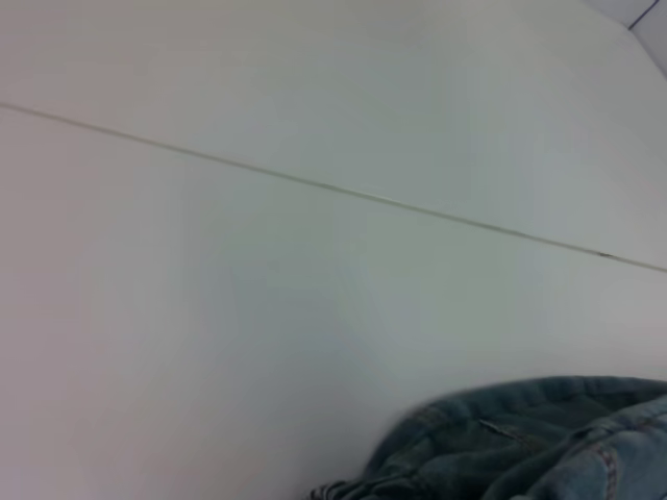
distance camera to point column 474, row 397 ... 0.346 m
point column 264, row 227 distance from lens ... 0.352 m
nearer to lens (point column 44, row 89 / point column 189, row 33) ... point column 44, row 89
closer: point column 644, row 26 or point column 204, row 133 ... point column 204, row 133
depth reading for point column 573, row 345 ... 0.441 m
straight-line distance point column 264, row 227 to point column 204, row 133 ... 0.070 m
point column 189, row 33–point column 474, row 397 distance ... 0.292 m
